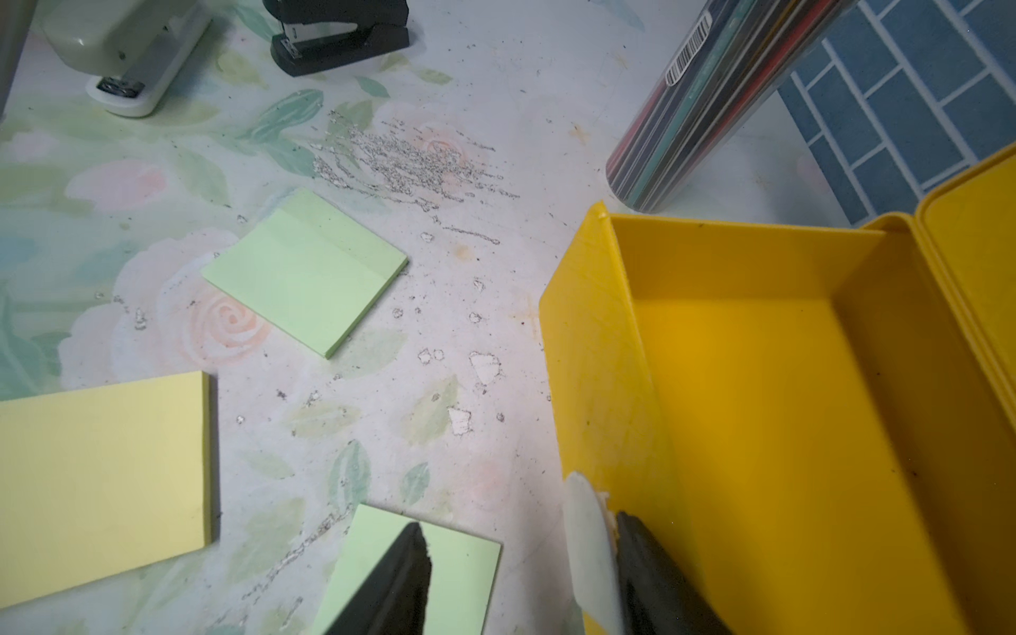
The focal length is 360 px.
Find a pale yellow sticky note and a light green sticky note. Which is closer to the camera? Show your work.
Pale yellow sticky note: pixel (103, 453), depth ≈ 16.1 cm
Light green sticky note: pixel (308, 270), depth ≈ 21.4 cm
Depths: 16.1 < 21.4
Closer to the camera: pale yellow sticky note
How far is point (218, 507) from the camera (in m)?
0.168
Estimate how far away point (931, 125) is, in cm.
37.4
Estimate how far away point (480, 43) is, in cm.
33.7
